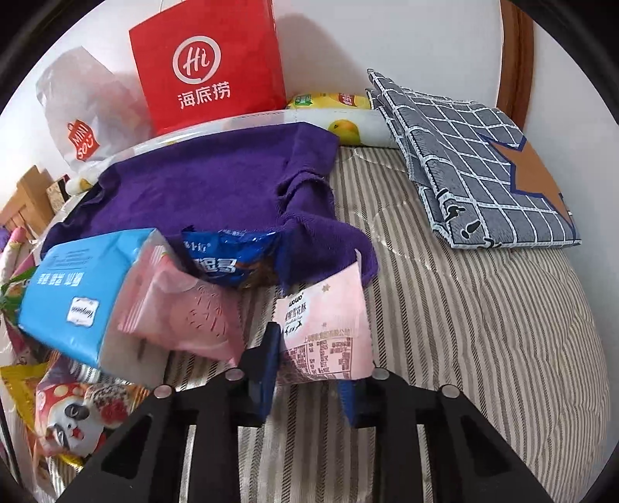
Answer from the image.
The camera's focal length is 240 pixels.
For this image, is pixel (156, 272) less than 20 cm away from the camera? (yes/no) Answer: Yes.
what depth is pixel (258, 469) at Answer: 8.5 cm.
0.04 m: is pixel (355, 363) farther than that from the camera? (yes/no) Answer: Yes.
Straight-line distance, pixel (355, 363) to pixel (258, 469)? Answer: 8.0 cm.
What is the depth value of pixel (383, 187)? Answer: 22.6 cm.
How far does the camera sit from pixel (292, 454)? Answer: 9.1 cm.
